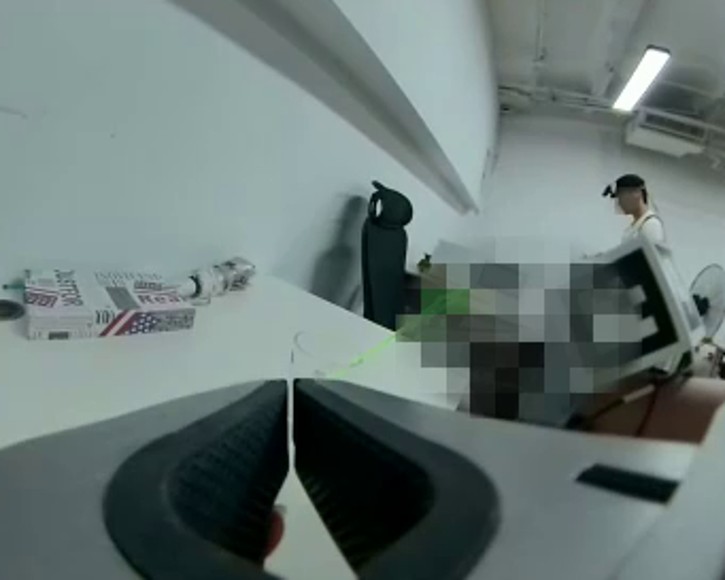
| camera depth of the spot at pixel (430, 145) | 1778 millimetres |
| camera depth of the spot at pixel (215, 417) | 82 millimetres |
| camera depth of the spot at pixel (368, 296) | 1204 millimetres |
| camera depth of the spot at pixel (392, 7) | 811 millimetres |
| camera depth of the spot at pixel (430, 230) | 2812 millimetres |
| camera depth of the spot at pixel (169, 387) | 348 millimetres |
